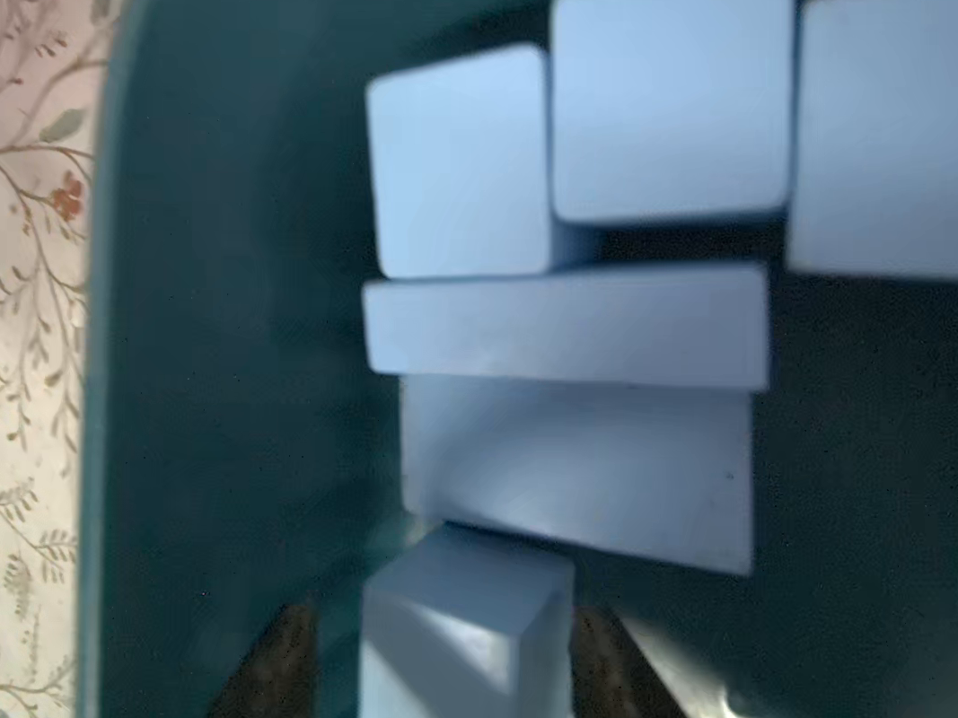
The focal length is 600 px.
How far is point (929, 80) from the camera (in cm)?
6.5
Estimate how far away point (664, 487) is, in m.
0.089
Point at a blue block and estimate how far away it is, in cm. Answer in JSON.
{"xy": [669, 38], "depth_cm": 7.6}
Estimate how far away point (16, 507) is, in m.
0.221
